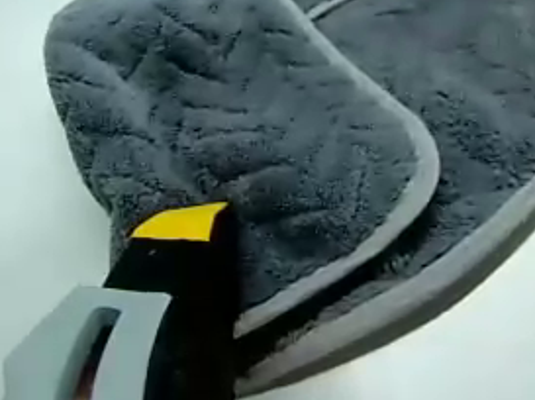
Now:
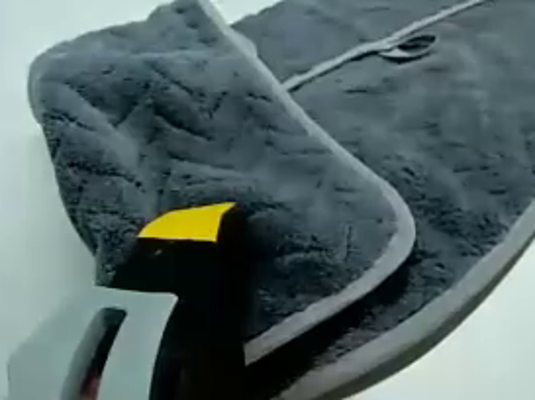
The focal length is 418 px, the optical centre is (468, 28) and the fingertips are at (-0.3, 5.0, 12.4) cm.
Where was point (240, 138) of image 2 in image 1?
[256, 77]
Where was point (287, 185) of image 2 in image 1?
[300, 124]
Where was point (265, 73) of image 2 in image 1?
[287, 4]
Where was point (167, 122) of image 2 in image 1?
[180, 68]
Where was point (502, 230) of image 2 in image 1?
out of view
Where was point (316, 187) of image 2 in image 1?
[331, 125]
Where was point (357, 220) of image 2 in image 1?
[371, 164]
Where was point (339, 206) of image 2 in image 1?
[353, 149]
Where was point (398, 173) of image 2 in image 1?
[431, 97]
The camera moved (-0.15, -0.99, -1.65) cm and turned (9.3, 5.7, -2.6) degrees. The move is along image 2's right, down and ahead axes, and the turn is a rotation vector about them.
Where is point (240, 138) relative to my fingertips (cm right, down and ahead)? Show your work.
Same point in image 1: (256, 77)
Lens distortion: too large to triangulate
Estimated depth: about 15.3 cm
Right of the camera: about -9.7 cm
Down from the camera: about 4.6 cm
From the fingertips = (right, down, depth) - fingertips = (-9.7, 4.6, 15.3) - (-0.3, 5.0, 12.4) = (-9.4, -0.4, 2.9) cm
Would the fingertips close on that exact spot? no
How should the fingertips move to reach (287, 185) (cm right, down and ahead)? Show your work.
Same point in image 1: (300, 124)
Lens distortion: too large to triangulate
Estimated depth: about 14.1 cm
Right of the camera: about -7.0 cm
Down from the camera: about 6.0 cm
From the fingertips = (right, down, depth) - fingertips = (-7.0, 6.0, 14.1) - (-0.3, 5.0, 12.4) = (-6.7, 1.0, 1.7) cm
Would the fingertips close on that exact spot? no
